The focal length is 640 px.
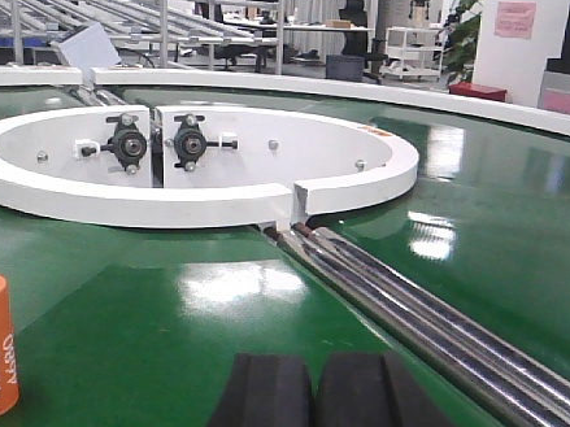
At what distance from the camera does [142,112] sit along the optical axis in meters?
1.128

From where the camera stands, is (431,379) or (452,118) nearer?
(431,379)

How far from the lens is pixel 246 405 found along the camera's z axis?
98 millimetres

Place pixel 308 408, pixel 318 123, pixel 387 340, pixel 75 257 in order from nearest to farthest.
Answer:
pixel 308 408 < pixel 387 340 < pixel 75 257 < pixel 318 123

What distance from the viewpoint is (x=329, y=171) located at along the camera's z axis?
3.696 ft

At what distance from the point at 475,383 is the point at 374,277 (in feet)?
0.583

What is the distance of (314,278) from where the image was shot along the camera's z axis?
1.904 feet

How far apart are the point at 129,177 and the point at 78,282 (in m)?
0.598

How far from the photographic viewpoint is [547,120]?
1362 mm

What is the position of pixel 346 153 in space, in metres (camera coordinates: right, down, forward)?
(0.104, -0.102, 1.093)

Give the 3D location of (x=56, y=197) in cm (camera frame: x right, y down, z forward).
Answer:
(-23.4, -1.6, 67.5)

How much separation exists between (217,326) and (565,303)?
0.308 metres

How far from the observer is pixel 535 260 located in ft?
2.149

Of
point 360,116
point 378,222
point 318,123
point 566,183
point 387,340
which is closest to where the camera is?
point 387,340

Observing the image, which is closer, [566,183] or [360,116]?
[566,183]

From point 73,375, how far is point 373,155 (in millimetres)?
692

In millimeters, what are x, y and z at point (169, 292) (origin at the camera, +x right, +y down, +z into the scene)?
(-96, 66, 540)

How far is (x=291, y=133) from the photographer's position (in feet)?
3.826

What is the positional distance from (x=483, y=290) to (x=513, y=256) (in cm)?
10.5

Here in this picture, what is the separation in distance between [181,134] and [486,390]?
83.6cm

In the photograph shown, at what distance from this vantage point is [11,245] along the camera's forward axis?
613 mm

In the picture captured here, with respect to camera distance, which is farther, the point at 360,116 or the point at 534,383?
the point at 360,116

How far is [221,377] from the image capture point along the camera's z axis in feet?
1.391
